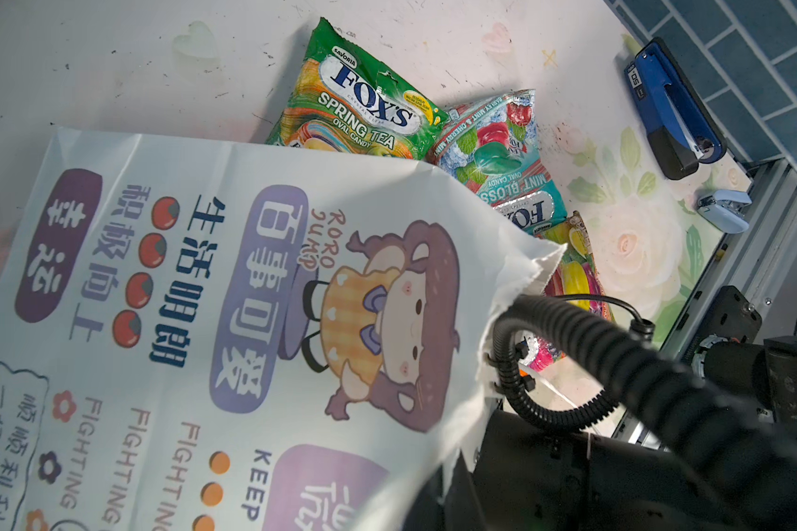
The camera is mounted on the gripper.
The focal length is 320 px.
How do the dark blue stapler and the green packet at 356,110 compare, which is closer to the camera?
1. the dark blue stapler
2. the green packet
2
How long is the dark blue stapler please?
1. 8.2 cm
2. 14.2 cm
2
